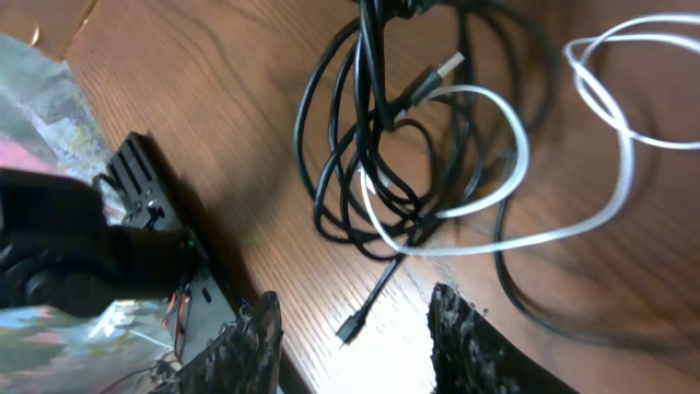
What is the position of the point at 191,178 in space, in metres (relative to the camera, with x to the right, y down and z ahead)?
(-0.173, -0.019, 0.395)

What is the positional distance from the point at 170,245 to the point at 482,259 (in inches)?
10.11

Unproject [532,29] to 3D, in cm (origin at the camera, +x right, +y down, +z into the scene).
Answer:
(13.4, -12.0, 25.4)

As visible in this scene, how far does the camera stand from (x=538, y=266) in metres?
0.220

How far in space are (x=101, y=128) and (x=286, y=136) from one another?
354 mm

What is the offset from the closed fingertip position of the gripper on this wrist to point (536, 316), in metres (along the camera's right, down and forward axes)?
(0.116, 0.039, 0.120)

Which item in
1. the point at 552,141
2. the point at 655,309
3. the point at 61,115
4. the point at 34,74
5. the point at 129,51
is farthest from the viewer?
the point at 61,115

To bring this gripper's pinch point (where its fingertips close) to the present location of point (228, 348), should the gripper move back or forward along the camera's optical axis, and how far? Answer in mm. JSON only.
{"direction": "back", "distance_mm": 25}

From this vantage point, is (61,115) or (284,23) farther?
(61,115)

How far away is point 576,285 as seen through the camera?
209 mm

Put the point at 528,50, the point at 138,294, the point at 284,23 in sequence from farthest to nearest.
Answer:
the point at 284,23 → the point at 138,294 → the point at 528,50

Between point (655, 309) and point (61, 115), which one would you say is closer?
point (655, 309)

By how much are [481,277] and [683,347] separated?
0.334 feet

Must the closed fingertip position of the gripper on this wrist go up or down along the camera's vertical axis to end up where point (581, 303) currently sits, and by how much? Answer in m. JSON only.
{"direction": "down", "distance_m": 0.028}

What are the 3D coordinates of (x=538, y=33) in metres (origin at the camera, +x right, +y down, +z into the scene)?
(0.137, -0.116, 0.251)

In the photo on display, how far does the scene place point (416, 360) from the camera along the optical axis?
242 millimetres

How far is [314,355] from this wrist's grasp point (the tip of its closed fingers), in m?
0.206

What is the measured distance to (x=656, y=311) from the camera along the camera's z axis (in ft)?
0.622

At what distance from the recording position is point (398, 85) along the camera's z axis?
0.970ft

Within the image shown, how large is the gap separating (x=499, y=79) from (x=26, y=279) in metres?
0.331

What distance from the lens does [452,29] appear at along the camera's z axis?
284 mm

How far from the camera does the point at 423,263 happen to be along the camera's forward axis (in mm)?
254

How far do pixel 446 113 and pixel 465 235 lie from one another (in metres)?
0.094

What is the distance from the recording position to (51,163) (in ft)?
2.509

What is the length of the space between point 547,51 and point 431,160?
0.108 meters

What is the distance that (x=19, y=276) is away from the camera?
0.665 ft

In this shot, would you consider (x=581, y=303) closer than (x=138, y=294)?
Yes
